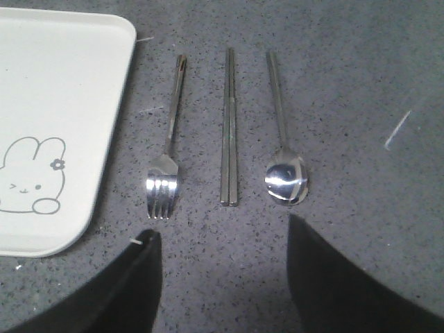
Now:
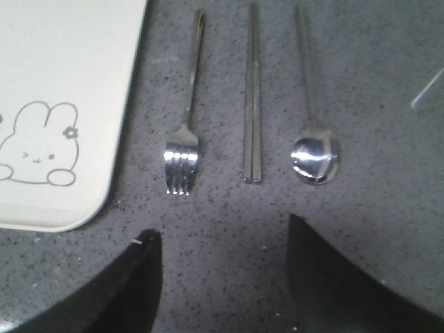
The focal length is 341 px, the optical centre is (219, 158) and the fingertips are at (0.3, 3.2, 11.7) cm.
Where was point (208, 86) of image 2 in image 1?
[188, 120]
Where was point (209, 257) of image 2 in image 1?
[188, 277]
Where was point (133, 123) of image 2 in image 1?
[118, 154]
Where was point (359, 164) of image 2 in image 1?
[327, 185]
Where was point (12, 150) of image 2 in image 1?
[0, 182]
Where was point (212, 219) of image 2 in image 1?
[191, 241]
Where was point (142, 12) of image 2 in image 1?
[130, 54]
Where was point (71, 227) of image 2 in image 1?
[53, 251]
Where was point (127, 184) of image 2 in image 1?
[110, 211]
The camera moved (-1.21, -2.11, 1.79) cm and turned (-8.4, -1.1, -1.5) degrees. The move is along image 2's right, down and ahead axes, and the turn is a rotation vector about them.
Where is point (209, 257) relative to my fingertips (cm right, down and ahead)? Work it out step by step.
Match in image 1: (188, 277)
Lens distortion: small
Corrected for the turn = (188, 277) rotated by (8.4, 1.1, 1.5) degrees = (193, 222)
Disparity in y = 222 - 257 = -35 px
Pixels from centre = 222 - 158 = 64 px
Depth = (focal length * move down - pixels from centre * move ahead) / disparity = (341 * (-2.11) - 64 * 1.79) / (-35) = (-719.51 - 114.56) / (-35) = -834.07 / (-35) = 23.8 cm
Right of the camera = (x - centre x) * depth / focal length = (209 - 219) * 23.8 / 341 = -0.7 cm
Down from the camera = (y - centre y) * depth / focal length = (257 - 158) * 23.8 / 341 = 6.9 cm
From the fingertips = (right, down, depth) - fingertips = (-0.7, 6.9, 23.8) - (0.3, 3.2, 11.7) = (-1.0, 3.7, 12.1) cm
Between the fingers? no
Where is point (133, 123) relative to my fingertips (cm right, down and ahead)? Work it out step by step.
Match in image 1: (118, 154)
Lens distortion: small
Corrected for the turn = (118, 154) rotated by (8.4, 1.1, 1.5) degrees = (125, 101)
Disparity in y = 101 - 123 = -22 px
Pixels from centre = 101 - 158 = -57 px
Depth = (focal length * move down - pixels from centre * move ahead) / disparity = (341 * (-2.11) - (-57) * 1.79) / (-22) = (-719.51 - (-102.03)) / (-22) = -617.48 / (-22) = 28.1 cm
Right of the camera = (x - centre x) * depth / focal length = (133 - 219) * 28.1 / 341 = -7.1 cm
Down from the camera = (y - centre y) * depth / focal length = (123 - 158) * 28.1 / 341 = -2.9 cm
From the fingertips = (right, down, depth) - fingertips = (-7.1, -2.9, 28.1) - (0.3, 3.2, 11.7) = (-7.4, -6.1, 16.4) cm
Between the fingers? no
